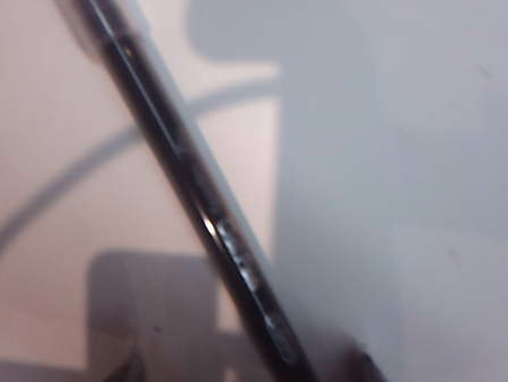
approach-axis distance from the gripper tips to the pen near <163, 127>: 3 centimeters
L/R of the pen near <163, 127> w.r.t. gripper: Left
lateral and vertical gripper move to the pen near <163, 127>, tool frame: Left 2 centimeters, up 3 centimeters
